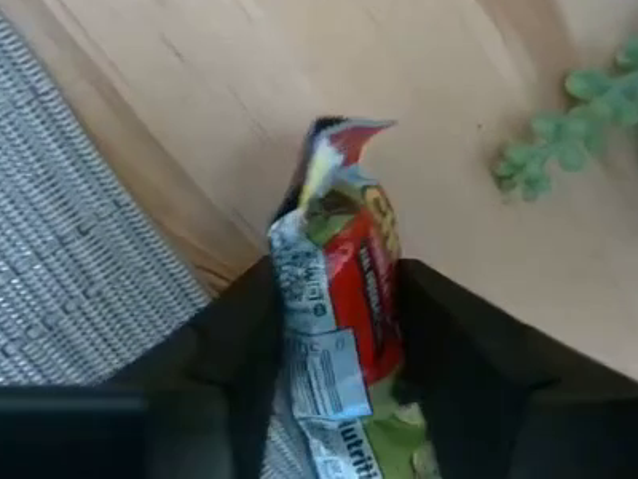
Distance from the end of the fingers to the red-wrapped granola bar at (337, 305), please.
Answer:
The distance separating the red-wrapped granola bar at (337, 305) from the fingertips is 23 millimeters.
